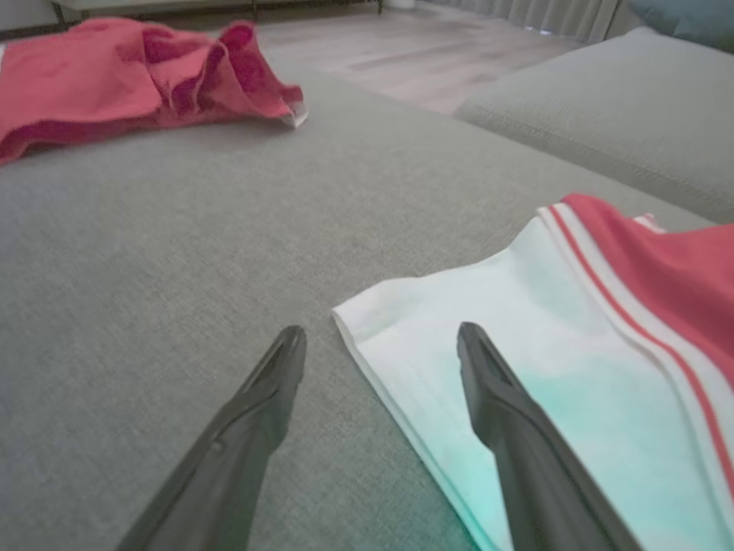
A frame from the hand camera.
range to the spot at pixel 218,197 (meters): 0.20
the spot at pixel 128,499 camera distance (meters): 0.10
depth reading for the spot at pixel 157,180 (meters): 0.21
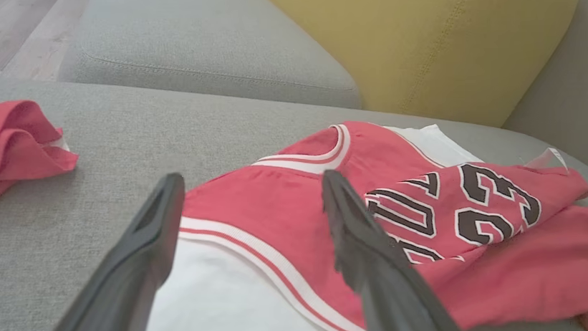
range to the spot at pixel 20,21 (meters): 1.28
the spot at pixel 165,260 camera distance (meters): 0.08
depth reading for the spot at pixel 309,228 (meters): 0.23
